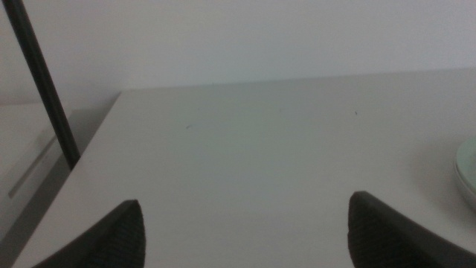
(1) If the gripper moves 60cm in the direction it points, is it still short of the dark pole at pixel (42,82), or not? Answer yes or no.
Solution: no
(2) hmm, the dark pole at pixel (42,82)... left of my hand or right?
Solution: Left.
